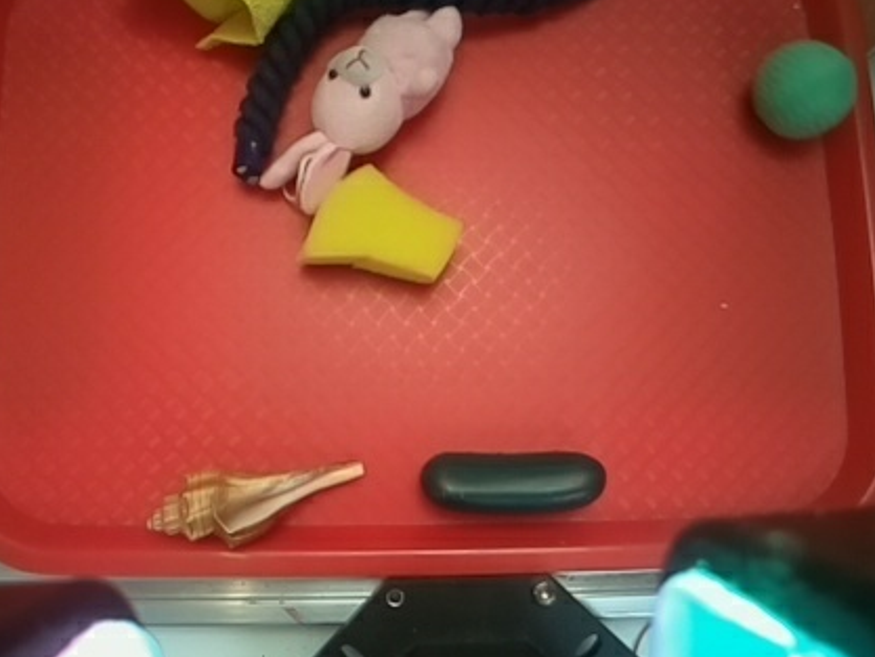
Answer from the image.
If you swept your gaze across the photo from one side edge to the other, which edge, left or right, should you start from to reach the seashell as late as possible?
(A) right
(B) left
A
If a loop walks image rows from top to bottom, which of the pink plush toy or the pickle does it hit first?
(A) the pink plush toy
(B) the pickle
A
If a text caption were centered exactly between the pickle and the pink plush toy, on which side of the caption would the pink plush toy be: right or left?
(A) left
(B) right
A
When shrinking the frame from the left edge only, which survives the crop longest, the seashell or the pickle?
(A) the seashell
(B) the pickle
B
